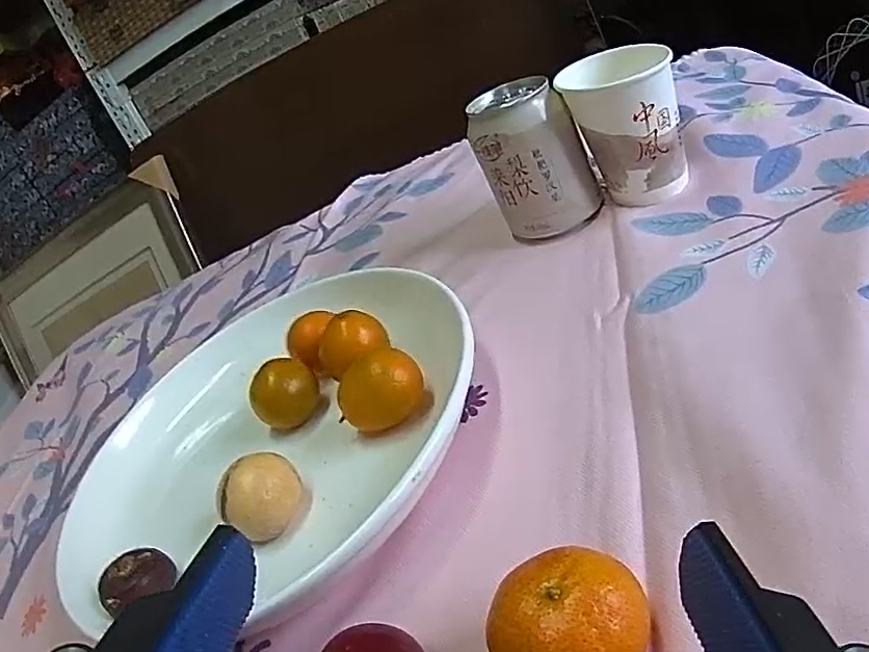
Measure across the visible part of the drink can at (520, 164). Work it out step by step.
Real span ≈ 6.1 cm
Edge pixels: (487, 179), (579, 138)
Span in pixels = √((579 − 487)² + (179 − 138)²) = 101 px
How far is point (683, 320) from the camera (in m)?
0.27
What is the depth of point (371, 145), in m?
1.12
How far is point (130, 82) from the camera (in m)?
1.11
